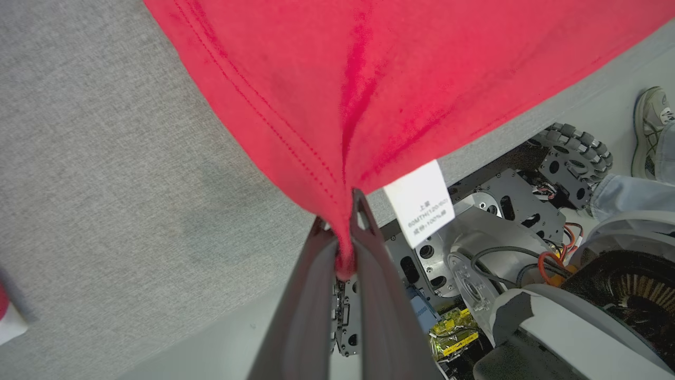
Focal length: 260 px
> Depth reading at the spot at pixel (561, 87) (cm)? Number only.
20.2
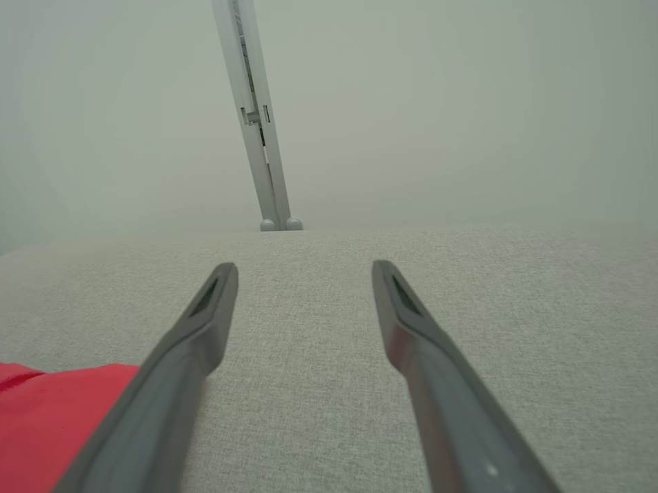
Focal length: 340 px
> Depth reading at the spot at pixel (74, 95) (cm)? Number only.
73.5
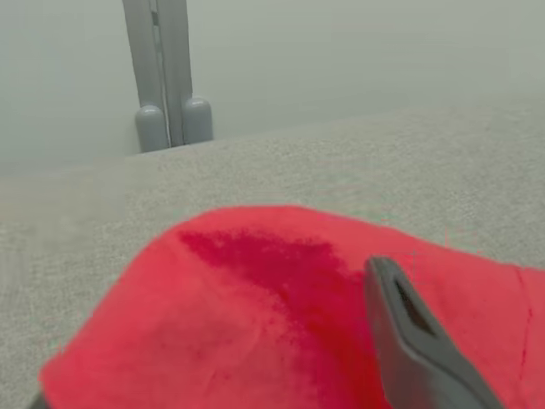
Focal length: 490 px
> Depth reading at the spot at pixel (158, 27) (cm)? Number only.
63.1
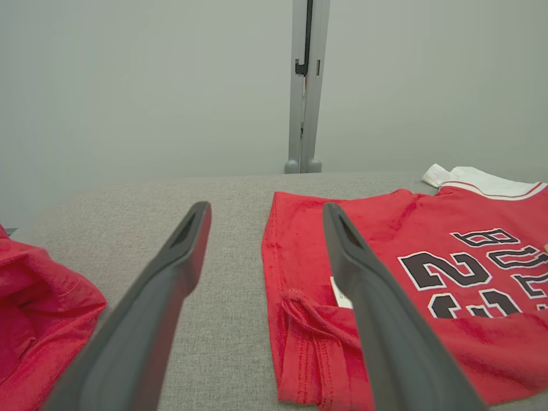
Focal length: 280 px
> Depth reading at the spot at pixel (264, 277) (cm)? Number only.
27.8
